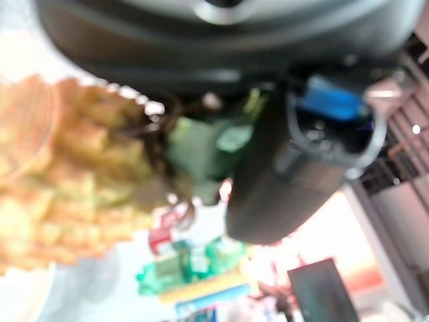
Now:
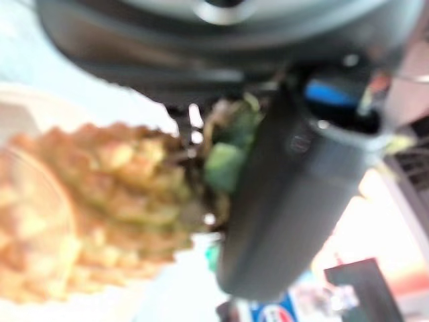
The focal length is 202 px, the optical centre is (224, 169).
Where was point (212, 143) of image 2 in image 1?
moved
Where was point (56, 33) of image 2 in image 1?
on the gripper
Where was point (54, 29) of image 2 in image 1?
on the gripper
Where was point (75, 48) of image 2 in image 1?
on the gripper
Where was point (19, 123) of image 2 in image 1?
out of view
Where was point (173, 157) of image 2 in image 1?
moved
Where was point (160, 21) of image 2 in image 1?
on the gripper
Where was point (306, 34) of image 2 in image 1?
on the gripper
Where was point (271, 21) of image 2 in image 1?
on the gripper
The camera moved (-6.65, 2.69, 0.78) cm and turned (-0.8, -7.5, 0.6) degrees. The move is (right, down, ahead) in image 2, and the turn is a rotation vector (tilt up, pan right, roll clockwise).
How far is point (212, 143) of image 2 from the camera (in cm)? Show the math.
Same point in image 1: it moved, so can't triangulate
Depth by eye: about 9.9 cm
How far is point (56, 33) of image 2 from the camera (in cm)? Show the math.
Same point in image 1: it moves with the camera, so can't triangulate
Depth by eye: about 6.4 cm
